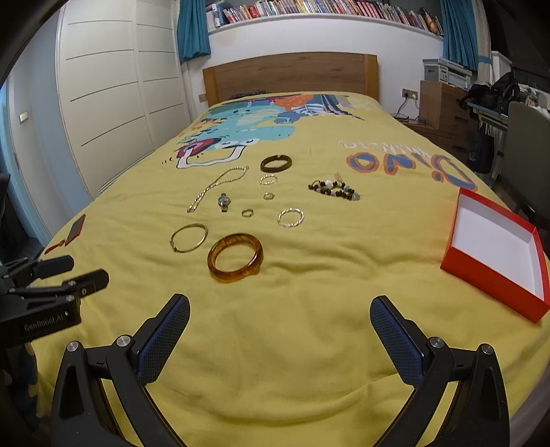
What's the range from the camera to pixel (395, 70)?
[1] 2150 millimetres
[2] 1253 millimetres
2
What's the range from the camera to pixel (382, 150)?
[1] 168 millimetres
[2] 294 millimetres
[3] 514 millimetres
3
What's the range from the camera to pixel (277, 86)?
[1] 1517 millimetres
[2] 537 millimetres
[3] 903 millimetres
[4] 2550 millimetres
1
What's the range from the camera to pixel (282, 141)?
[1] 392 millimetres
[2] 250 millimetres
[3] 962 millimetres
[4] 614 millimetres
4
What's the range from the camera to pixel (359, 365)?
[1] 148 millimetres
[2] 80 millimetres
1
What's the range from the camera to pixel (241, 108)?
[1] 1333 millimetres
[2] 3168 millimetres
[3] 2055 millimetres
1
